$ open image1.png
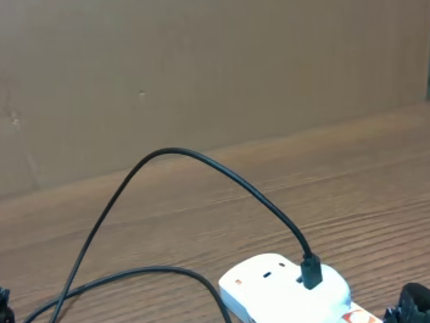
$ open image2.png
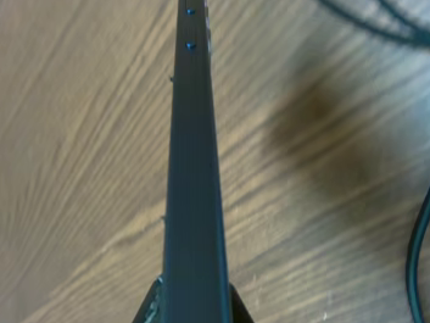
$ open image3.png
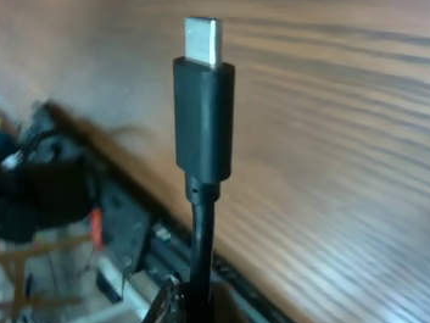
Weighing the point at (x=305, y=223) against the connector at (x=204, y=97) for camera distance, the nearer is the connector at (x=204, y=97).
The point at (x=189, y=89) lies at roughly 0.080 m from the camera.
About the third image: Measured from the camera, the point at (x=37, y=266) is 2.332 m away.
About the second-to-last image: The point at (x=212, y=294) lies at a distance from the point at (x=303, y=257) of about 0.160 m.
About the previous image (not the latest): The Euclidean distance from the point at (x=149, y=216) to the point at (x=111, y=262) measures 0.064 m.
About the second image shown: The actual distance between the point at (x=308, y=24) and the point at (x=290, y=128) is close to 0.057 m.
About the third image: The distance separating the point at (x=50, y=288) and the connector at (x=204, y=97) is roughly 2.479 m.
